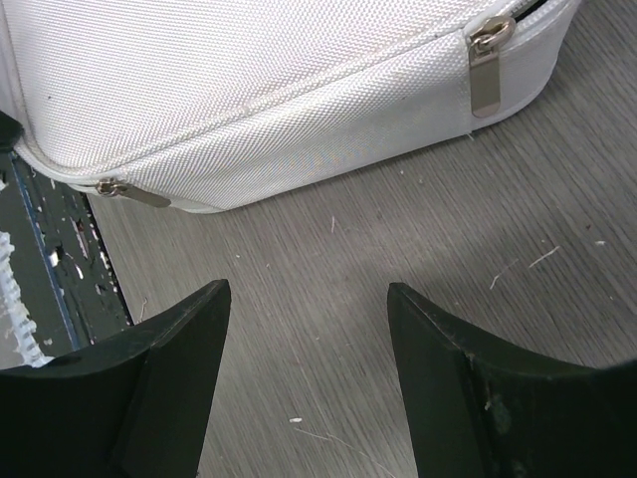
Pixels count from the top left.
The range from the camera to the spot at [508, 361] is 0.07 m.
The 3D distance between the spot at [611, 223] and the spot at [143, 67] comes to 0.23 m.
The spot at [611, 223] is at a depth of 0.19 m.
